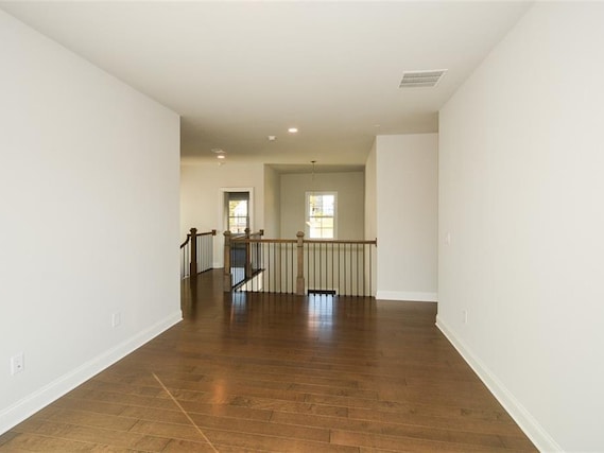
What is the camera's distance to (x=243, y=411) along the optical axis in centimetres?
229

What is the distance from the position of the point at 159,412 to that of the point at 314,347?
5.29 ft

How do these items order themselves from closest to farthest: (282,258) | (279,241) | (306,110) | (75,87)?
1. (75,87)
2. (306,110)
3. (279,241)
4. (282,258)

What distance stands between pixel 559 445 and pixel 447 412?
645 mm

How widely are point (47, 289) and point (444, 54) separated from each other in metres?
3.37

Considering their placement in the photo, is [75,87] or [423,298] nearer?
[75,87]

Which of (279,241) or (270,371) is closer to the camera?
(270,371)

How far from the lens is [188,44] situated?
2.39 meters

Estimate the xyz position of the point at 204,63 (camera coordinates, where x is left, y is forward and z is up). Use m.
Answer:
(0.78, 2.69, 1.30)

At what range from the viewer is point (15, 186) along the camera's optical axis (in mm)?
2092

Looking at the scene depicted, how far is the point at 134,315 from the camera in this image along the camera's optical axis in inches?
131

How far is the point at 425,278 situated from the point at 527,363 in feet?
10.5

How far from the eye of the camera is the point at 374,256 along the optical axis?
5.87 meters

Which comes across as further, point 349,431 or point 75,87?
point 75,87

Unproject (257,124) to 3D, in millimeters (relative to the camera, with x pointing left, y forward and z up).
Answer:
(600, 4535, 1367)

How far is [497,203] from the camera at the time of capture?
97.4 inches

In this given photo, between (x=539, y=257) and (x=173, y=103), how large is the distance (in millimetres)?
3580

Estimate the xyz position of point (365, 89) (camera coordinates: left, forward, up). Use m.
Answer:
(-0.61, 3.27, 1.31)

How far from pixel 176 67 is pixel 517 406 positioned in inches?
137

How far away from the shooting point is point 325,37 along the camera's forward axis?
233 cm

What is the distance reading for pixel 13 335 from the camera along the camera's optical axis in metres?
2.10

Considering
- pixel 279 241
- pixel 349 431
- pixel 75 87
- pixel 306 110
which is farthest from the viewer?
pixel 279 241

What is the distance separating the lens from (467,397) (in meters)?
2.50
